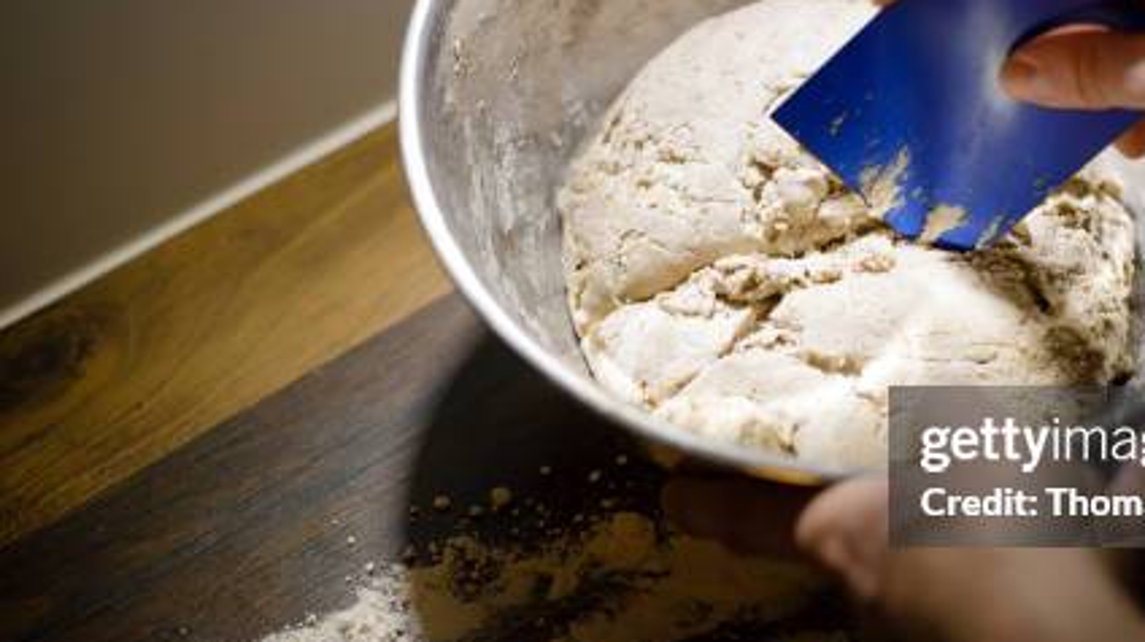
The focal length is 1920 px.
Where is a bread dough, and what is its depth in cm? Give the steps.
Position in the image: (806, 257)
Edges: (568, 182), (1130, 360)
Size in pixels = √((1130 - 568)² + (360 - 182)²) = 590 px
Actual size ≈ 20.5 cm
Distance from the camera = focal length · actual size / size in pixels = 1920 · 20.5 / 590 = 66.7 cm
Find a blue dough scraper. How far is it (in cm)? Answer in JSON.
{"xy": [954, 95], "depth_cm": 63.5}
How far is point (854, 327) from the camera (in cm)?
64.4
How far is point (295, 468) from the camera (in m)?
0.696
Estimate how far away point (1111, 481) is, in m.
0.595
